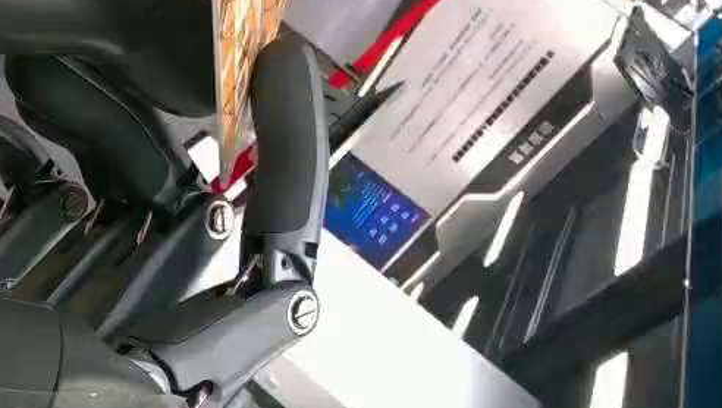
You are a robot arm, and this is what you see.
What is the true 3D distance from the point at (339, 355) to the point at (389, 328), in meters? Return JSON.
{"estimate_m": 0.42}
What distance is the point at (389, 328) from the camera at, in meters? Return JSON.
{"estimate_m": 3.96}
What's the depth to the point at (460, 404), in meters? Return JSON.
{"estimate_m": 3.91}
